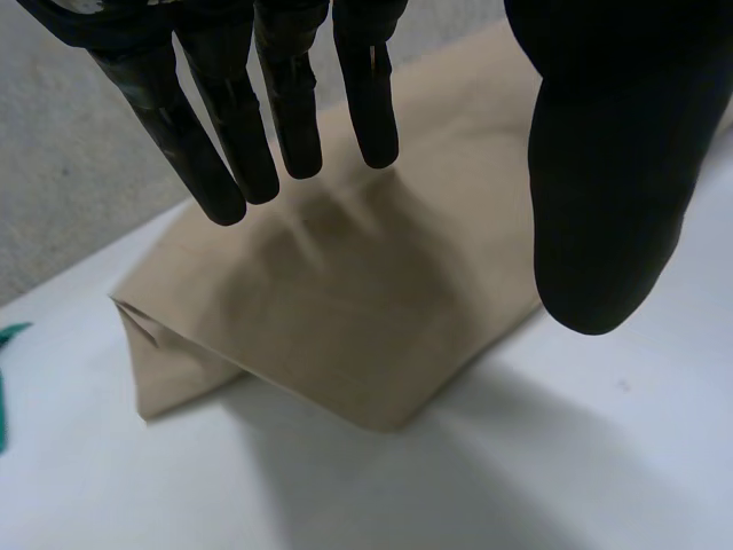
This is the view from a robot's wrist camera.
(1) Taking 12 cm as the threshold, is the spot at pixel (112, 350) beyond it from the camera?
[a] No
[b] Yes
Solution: [b] Yes
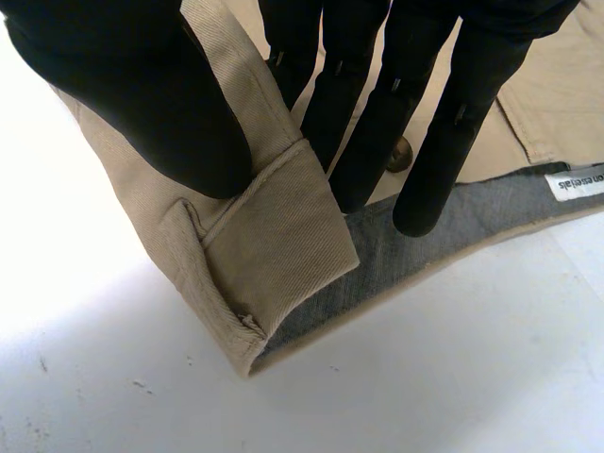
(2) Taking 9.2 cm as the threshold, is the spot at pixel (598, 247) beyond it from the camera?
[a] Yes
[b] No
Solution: [a] Yes
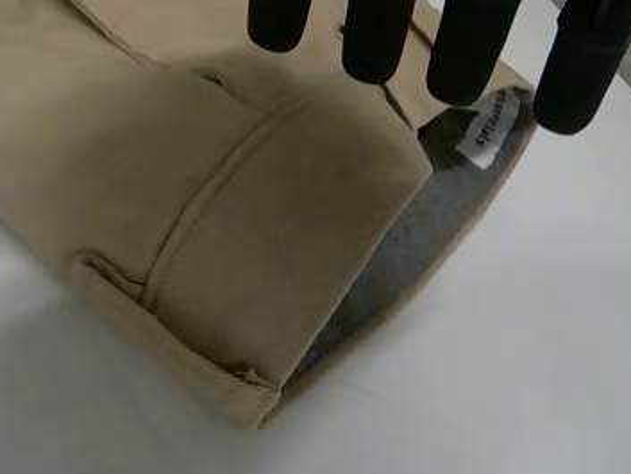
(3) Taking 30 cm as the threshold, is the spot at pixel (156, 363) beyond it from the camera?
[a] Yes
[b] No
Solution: [b] No
